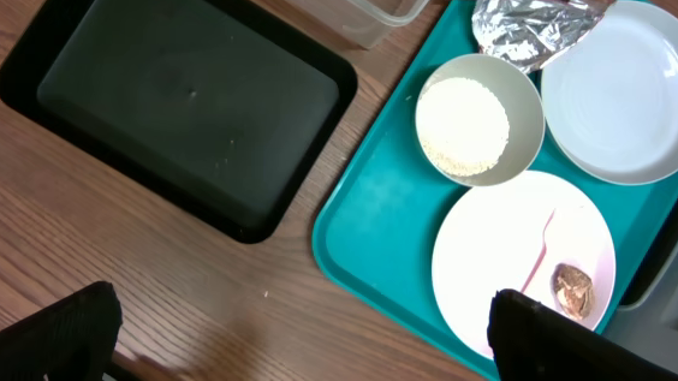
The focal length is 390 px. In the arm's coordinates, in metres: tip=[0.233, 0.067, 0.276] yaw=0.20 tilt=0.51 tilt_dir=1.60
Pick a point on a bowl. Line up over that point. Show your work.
Bowl: at (479, 67)
Going straight down, the gripper lands at: (275, 213)
Offset right in the picture ~ 0.185 m
Offset up in the picture ~ 0.138 m
Picture right, in the arm's axes = (cos(yaw), sin(yaw)) = (cos(0.20), sin(0.20)) = (0.980, 0.199)
Picture up, in the arm's axes = (-sin(yaw), cos(yaw)) = (-0.199, 0.980)
Move = offset right * picture right + offset up * picture up = 0.185 * (0.980, 0.199) + 0.138 * (-0.199, 0.980) = (0.154, 0.172) m
New position = tip + move = (0.233, 0.067) + (0.154, 0.172) = (0.387, 0.239) m
Length of the move = sqrt(0.154**2 + 0.172**2) = 0.231 m
Lined up already (within 0.02 m)? 0.231 >= 0.02, so no
